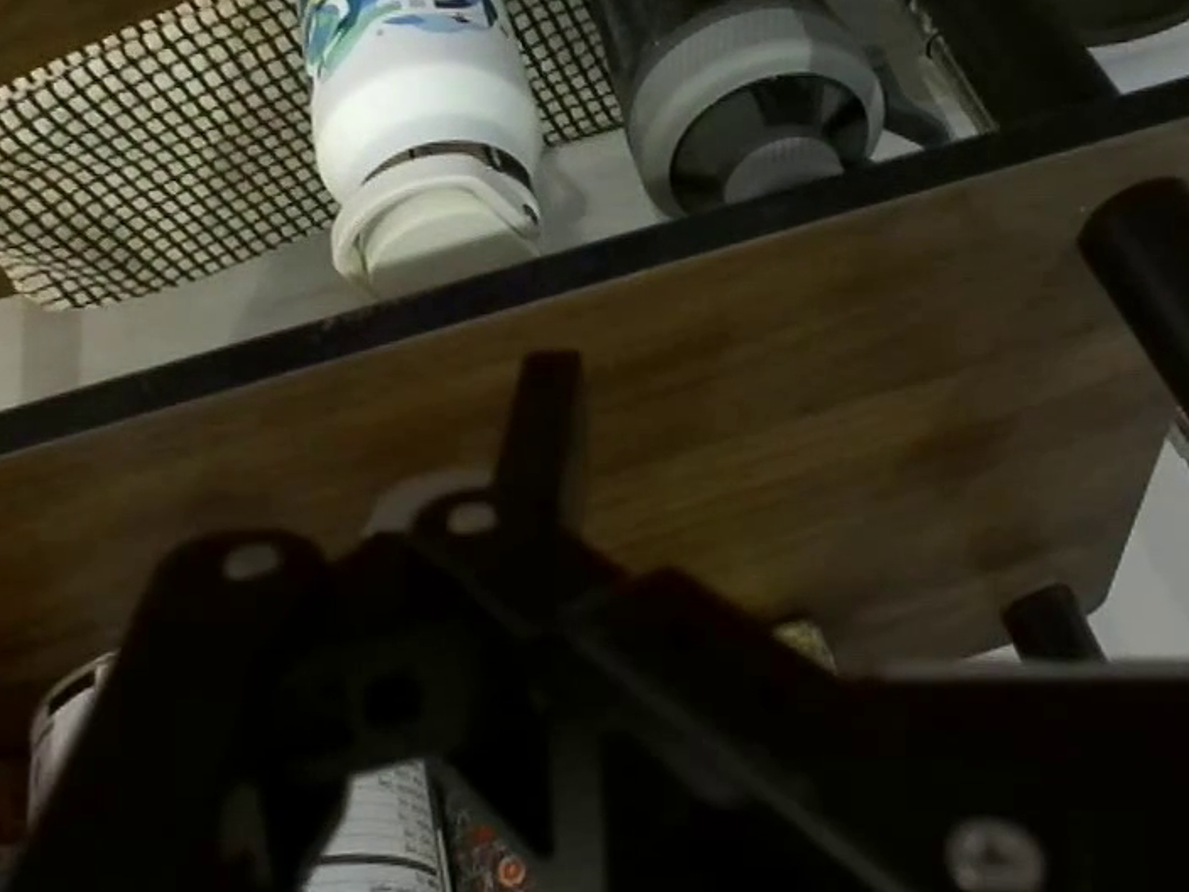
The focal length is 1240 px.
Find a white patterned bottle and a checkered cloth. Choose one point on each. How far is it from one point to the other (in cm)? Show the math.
White patterned bottle: at (423, 95), depth ≈ 39.7 cm
Checkered cloth: at (115, 176), depth ≈ 62.9 cm
Difference in the image plane ≈ 20.7 cm
Depth difference = 62.9 − 39.7 = 23.2 cm
Total distance = √(difference in the image plane² + depth difference²) = √(20.7² + 23.2²) = 31.1 cm
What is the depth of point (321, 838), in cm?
11.0
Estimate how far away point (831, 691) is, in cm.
8.6
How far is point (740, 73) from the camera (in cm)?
41.2
